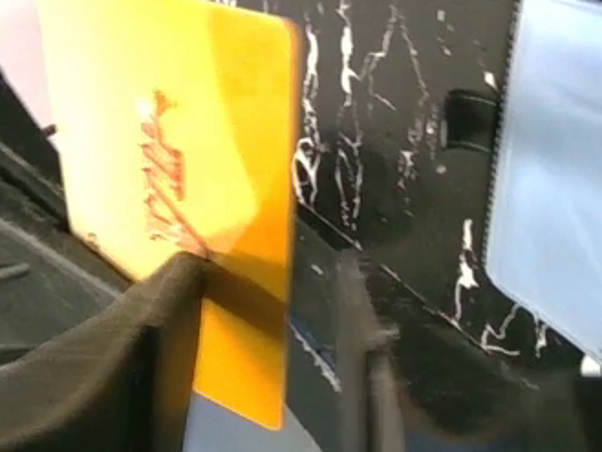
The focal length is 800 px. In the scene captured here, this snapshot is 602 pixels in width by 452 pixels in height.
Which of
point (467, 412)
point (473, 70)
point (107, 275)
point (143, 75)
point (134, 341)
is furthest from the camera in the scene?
point (473, 70)

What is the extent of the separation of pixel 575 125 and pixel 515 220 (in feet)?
0.128

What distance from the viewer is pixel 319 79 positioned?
1.230ft

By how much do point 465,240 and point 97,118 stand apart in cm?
17.7

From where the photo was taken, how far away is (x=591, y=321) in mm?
226

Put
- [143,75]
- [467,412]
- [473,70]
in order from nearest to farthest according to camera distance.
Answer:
1. [467,412]
2. [143,75]
3. [473,70]

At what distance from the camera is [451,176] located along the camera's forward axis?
29.3 cm

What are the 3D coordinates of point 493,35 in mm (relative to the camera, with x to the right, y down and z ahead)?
(64, -63, 259)

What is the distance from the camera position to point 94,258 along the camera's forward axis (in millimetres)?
165

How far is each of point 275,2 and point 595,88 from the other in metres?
0.233

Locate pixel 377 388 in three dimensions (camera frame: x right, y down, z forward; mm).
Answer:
(9, 19, 96)

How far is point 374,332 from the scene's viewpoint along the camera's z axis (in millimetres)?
104

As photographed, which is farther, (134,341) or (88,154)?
(88,154)

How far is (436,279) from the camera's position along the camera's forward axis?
31.3 cm

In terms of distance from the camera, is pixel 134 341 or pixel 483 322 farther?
pixel 483 322

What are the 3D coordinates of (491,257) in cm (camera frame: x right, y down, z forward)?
(6.2, 1.0, 26.0)

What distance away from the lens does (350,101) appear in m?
0.352

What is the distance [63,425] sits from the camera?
0.073m

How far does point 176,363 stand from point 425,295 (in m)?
0.202

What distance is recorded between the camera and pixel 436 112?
29.5cm

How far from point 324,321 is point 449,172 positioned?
0.465 ft
